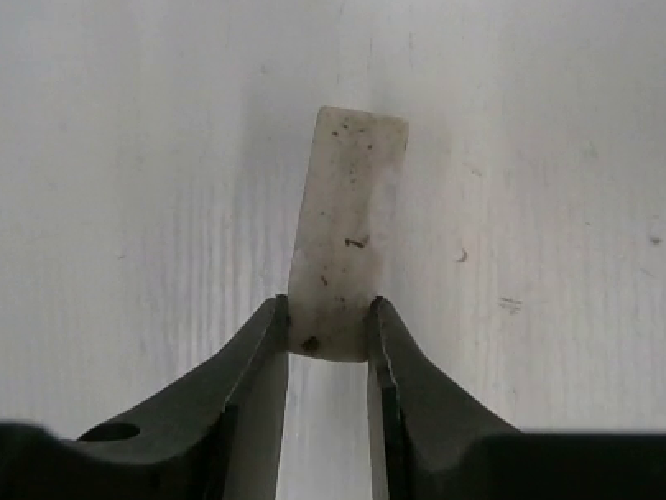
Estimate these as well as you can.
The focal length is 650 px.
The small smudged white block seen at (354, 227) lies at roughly fourteen centimetres from the camera.
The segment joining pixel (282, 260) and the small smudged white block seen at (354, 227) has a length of six centimetres.
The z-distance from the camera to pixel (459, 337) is nineteen centimetres.
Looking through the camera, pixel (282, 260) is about nineteen centimetres away.
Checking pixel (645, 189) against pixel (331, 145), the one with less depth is pixel (331, 145).
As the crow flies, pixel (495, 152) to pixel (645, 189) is five centimetres.
